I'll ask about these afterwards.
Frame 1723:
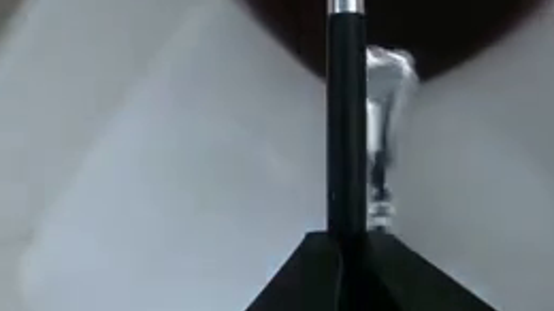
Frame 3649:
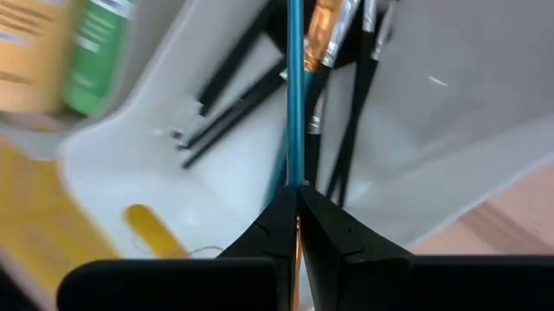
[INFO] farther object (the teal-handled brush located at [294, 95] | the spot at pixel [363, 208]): The spot at pixel [363, 208].
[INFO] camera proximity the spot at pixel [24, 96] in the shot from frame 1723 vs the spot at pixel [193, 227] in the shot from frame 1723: The spot at pixel [24, 96] in the shot from frame 1723.
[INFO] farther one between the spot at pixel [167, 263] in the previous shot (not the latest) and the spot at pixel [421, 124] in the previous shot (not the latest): The spot at pixel [167, 263] in the previous shot (not the latest).
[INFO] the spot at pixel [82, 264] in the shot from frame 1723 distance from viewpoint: 7.7 inches.
